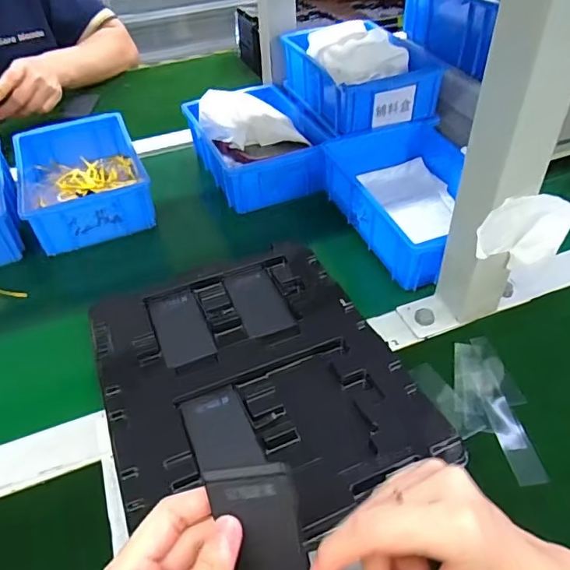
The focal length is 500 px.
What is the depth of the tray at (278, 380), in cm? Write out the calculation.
Edge pixels: (128, 527), (453, 427)
Actual size ≈ 27.4 cm
Size in pixels = sqrt((453 - 128)^2 + (527 - 427)^2) = 340 px
Distance from the camera = focal length * actual size / size in pixels = 500 * 27.4 / 340 = 40.3 cm
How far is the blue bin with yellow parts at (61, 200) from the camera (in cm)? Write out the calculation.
Edge pixels: (17, 211), (149, 176)
Actual size ≈ 16.5 cm
Size in pixels = sqrt((149 - 17)^2 + (211 - 176)^2) = 137 px
Distance from the camera = focal length * actual size / size in pixels = 500 * 16.5 / 137 = 60.2 cm
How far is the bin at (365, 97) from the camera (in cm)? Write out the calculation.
Edge pixels: (283, 81), (442, 80)
Actual size ≈ 20.5 cm
Size in pixels = sqrt((442 - 283)^2 + (81 - 80)^2) = 159 px
Distance from the camera = focal length * actual size / size in pixels = 500 * 20.5 / 159 = 64.5 cm
